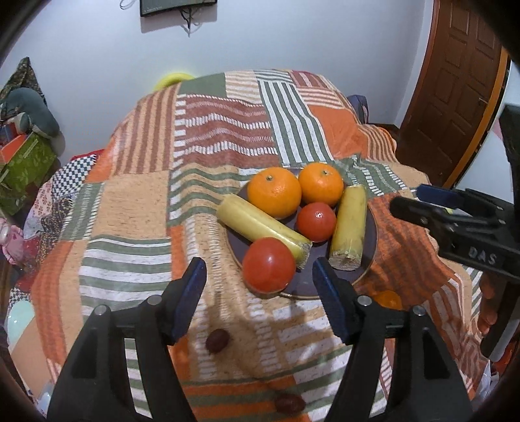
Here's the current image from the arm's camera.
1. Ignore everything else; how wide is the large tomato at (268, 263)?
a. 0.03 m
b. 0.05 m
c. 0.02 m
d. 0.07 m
b
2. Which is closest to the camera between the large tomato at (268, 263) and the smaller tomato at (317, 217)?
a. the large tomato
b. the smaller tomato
a
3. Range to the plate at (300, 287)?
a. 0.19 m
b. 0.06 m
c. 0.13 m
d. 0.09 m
a
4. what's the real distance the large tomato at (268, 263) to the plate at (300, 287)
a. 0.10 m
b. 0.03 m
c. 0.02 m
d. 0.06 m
d
